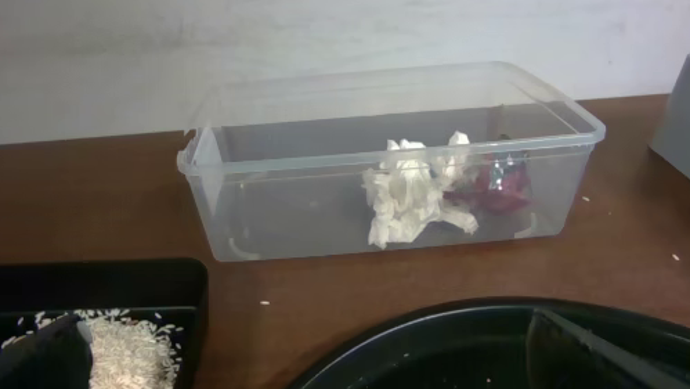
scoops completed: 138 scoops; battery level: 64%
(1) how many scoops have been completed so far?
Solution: 138 scoops have been completed so far.
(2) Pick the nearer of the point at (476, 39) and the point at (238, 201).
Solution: The point at (238, 201)
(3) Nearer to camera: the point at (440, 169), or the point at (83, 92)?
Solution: The point at (440, 169)
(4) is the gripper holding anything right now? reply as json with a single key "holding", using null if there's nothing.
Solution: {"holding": null}
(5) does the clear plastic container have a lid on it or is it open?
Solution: it's open, with no lid on top.
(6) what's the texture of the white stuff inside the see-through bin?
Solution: crumpled and wrinkly
